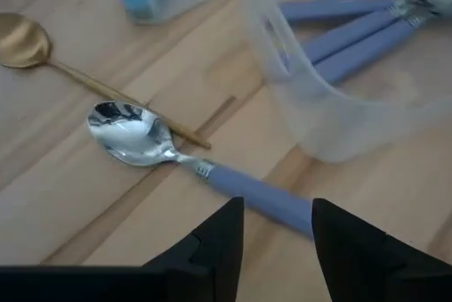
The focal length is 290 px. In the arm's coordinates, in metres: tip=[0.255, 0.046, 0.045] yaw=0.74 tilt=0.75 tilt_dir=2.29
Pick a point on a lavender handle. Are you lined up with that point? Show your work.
Lavender handle: at (258, 195)
Spot straight below the gripper: (272, 236)
Gap right in the picture ≈ -0.008 m
Gap up in the picture ≈ 0.022 m
Picture right, in the arm's axes = (cos(yaw), sin(yaw)) = (cos(0.74), sin(0.74)) = (0.738, 0.674)
Picture up, in the arm's axes = (-sin(yaw), cos(yaw)) = (-0.674, 0.738)
Move = gap right × picture right + gap up × picture up = -0.008 × (0.738, 0.674) + 0.022 × (-0.674, 0.738) = (-0.021, 0.011) m
Target = tip + move = (0.255, 0.046) + (-0.021, 0.011) = (0.234, 0.057) m
Length of the move = √((-0.021)² + 0.011²) = 0.024 m
Lined up (within 0.02 m)? 0.024 ≥ 0.02, so no
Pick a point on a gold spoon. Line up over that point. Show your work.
Gold spoon: at (22, 40)
Spot straight below the gripper: (272, 236)
Gap right in the picture ≈ -0.170 m
Gap up in the picture ≈ 0.128 m
Picture right, in the arm's axes = (cos(yaw), sin(yaw)) = (cos(0.74), sin(0.74)) = (0.738, 0.674)
Picture up, in the arm's axes = (-sin(yaw), cos(yaw)) = (-0.674, 0.738)
Move = gap right × picture right + gap up × picture up = -0.170 × (0.738, 0.674) + 0.128 × (-0.674, 0.738) = (-0.212, -0.020) m
Target = tip + move = (0.255, 0.046) + (-0.212, -0.020) = (0.043, 0.026) m
Length of the move = √((-0.212)² + (-0.020)²) = 0.213 m
Lined up before the move (within 0.02 m)? 0.213 ≥ 0.02, so no
